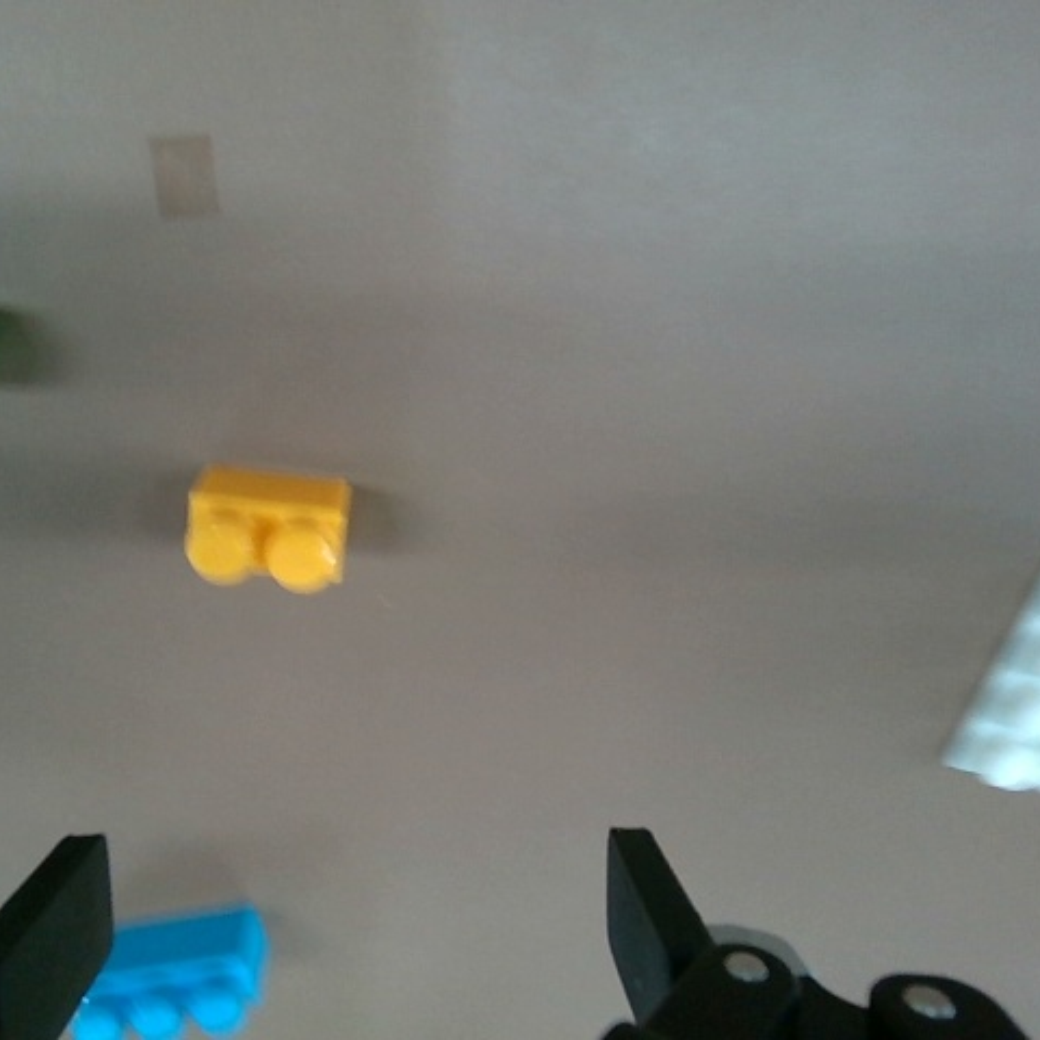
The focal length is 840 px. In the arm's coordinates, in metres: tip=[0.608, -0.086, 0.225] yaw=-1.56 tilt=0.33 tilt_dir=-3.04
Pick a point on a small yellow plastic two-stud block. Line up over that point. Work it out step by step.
Small yellow plastic two-stud block: at (276, 525)
Spot straight below the gripper: (373, 460)
Gap right in the picture ≈ -0.040 m
Gap up in the picture ≈ -0.014 m
Picture right, in the arm's axes = (cos(yaw), sin(yaw)) = (cos(-1.56), sin(-1.56)) = (0.011, -1.000)
Picture up, in the arm's axes = (-sin(yaw), cos(yaw)) = (1.000, 0.011)
Move = gap right × picture right + gap up × picture up = -0.040 × (0.011, -1.000) + (-0.014) × (1.000, 0.011) = (-0.014, 0.040) m
Goal = tip + move = (0.608, -0.086) + (-0.014, 0.040) = (0.594, -0.046) m
Length of the move = √((-0.014)² + 0.040²) = 0.042 m
Lined up already (within 0.02 m)? 0.042 ≥ 0.02, so no
